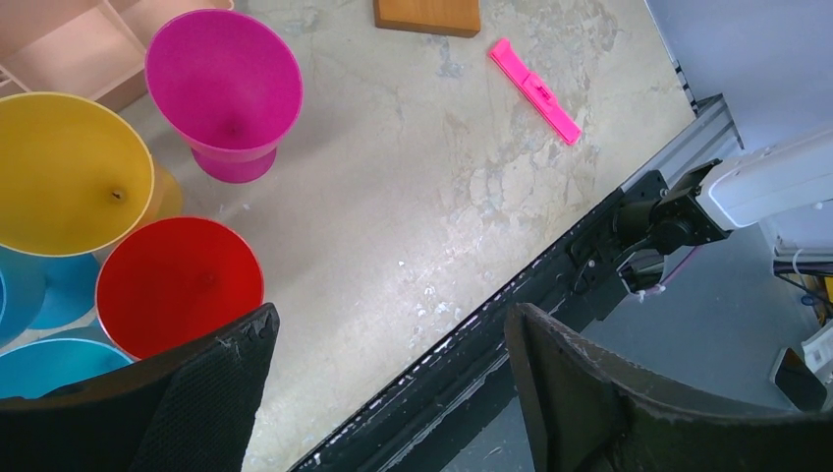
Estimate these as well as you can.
Prompt: Is the magenta cup @ (221, 64) inside a full-height crop that spans from the image's left edge to the gripper?
Response: yes

Prompt: As a shutter curtain closes across the frame starting from the right, which is hidden last, the yellow cup @ (84, 187) or the magenta cup @ (221, 64)?
Response: the yellow cup

